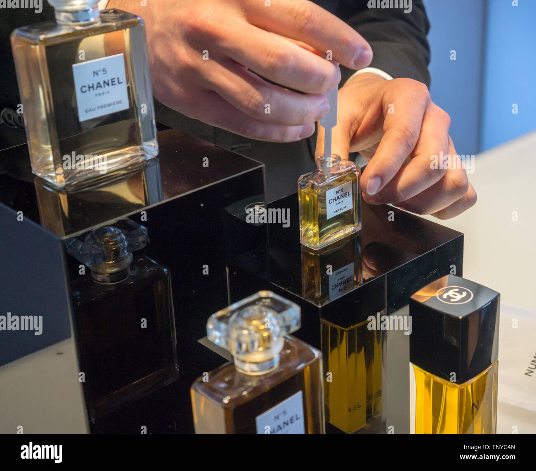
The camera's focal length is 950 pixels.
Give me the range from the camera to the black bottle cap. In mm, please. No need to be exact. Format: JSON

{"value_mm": 490}

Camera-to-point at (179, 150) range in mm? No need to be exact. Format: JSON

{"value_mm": 616}

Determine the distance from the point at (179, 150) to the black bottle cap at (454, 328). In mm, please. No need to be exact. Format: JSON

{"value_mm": 224}

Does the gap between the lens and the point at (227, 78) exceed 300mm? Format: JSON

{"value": true}

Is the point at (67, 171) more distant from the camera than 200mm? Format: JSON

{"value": true}

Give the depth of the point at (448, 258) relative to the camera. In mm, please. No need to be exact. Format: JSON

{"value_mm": 618}

